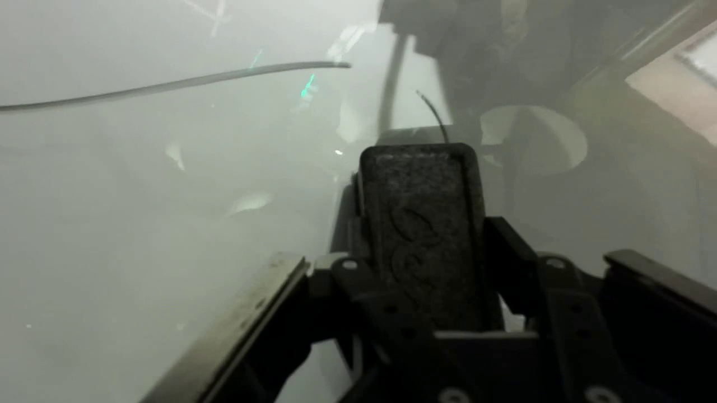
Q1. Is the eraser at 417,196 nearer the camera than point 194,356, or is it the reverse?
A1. point 194,356

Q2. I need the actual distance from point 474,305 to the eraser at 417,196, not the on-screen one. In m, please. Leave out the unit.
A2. 0.046

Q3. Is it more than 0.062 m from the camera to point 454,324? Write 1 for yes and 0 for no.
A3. 1

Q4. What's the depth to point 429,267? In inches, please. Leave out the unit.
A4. 6.0

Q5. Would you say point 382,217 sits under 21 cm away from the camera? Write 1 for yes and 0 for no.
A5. 1

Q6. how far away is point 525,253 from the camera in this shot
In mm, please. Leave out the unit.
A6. 134

